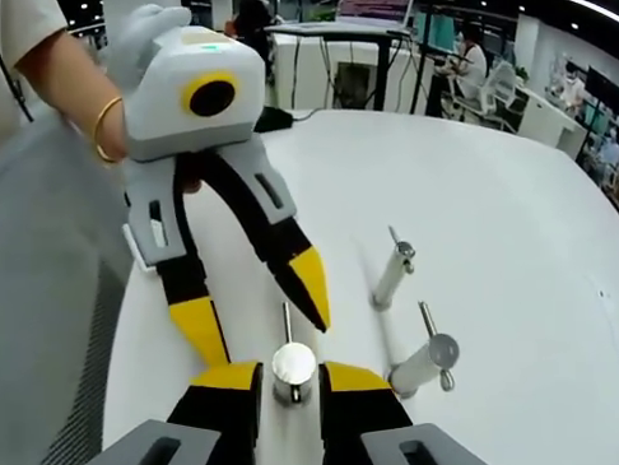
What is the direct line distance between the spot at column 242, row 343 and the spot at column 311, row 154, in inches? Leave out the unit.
10.6
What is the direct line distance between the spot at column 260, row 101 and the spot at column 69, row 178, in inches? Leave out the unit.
7.7
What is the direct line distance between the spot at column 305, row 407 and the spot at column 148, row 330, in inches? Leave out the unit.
5.1
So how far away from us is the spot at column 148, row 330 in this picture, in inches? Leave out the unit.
6.7
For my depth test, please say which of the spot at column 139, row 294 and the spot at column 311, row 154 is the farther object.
spot at column 311, row 154
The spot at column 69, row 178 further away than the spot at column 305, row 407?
yes
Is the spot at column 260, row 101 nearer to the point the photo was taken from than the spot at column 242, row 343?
yes
